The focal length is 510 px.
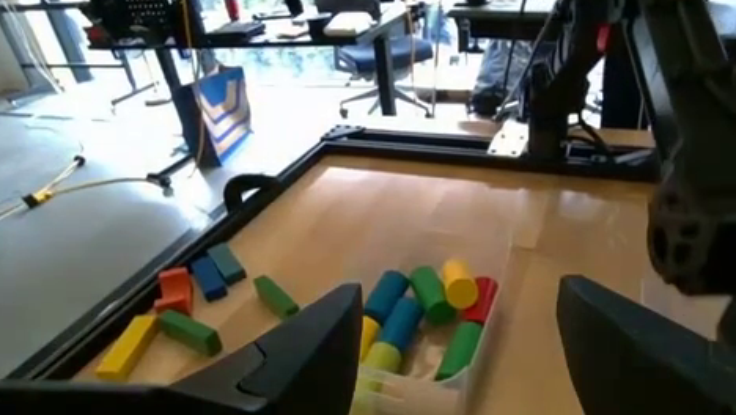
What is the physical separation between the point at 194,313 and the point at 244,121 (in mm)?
2949

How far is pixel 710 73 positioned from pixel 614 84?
2.481 feet

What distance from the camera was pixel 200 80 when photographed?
118.30 inches

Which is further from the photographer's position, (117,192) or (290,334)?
(117,192)

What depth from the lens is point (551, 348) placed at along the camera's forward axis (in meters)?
0.454

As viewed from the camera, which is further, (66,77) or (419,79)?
(66,77)

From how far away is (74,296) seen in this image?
216.4cm

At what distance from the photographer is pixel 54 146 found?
12.217ft

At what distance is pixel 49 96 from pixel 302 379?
509.5cm

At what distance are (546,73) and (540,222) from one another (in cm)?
18.2

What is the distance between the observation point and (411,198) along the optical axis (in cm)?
72.3

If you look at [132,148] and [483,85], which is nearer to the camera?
[483,85]

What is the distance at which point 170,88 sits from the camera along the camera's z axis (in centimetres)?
303.2

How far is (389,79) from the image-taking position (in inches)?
99.89

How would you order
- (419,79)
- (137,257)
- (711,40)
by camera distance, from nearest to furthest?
(711,40)
(137,257)
(419,79)

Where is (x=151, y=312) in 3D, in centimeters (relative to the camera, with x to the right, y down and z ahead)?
(-24.0, 11.7, 58.0)

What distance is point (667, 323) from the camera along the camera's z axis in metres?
0.077

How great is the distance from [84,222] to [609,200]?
2758 millimetres

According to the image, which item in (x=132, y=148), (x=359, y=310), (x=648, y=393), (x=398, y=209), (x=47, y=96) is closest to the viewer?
(x=648, y=393)

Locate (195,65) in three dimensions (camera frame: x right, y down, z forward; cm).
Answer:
(-96.0, -79.7, 291.6)

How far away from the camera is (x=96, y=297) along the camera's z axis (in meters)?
2.133

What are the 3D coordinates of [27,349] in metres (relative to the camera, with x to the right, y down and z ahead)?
(-1.232, 0.518, 1.899)

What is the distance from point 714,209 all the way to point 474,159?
1.779 feet
